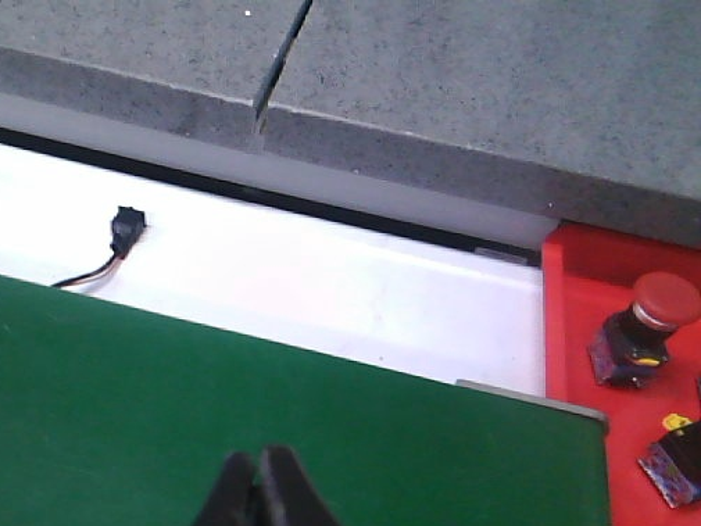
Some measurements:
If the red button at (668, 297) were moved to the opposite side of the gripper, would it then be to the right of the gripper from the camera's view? no
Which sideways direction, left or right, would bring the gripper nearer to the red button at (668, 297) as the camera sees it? right
